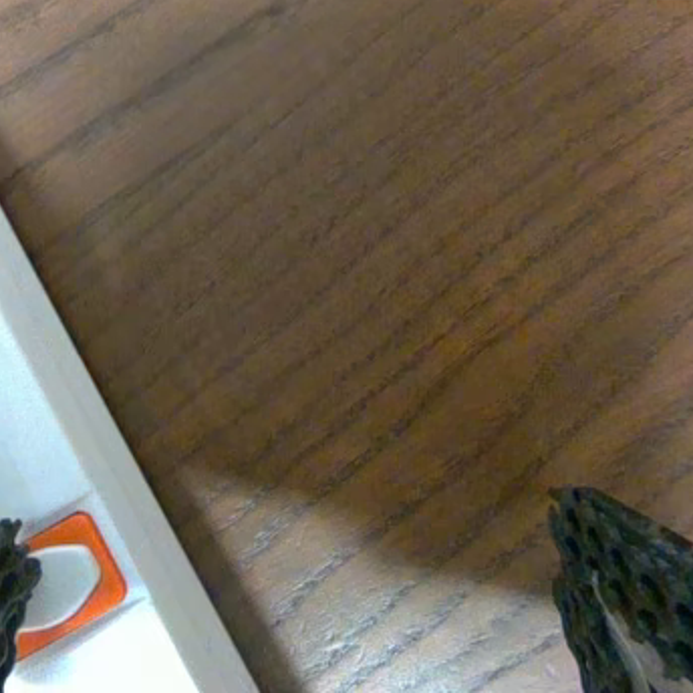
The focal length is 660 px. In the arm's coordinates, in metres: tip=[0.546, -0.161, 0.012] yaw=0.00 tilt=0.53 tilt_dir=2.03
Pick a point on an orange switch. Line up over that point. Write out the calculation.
Orange switch: at (71, 538)
Where the gripper would land: (292, 530)
Error right in the picture ≈ -0.031 m
Error up in the picture ≈ 0.002 m
Picture right, in the arm's axes = (cos(yaw), sin(yaw)) = (cos(0.00), sin(0.00)) = (1.000, 0.000)
Picture up, in the arm's axes = (-sin(yaw), cos(yaw)) = (0.000, 1.000)
Move = error right × picture right + error up × picture up = -0.031 × (1.000, 0.000) + 0.002 × (0.000, 1.000) = (-0.031, 0.002) m
Goal = tip + move = (0.546, -0.161) + (-0.031, 0.002) = (0.515, -0.159) m
Length of the move = √((-0.031)² + 0.002²) = 0.031 m
Lined up to begin with (within 0.02 m)? 0.031 ≥ 0.02, so no
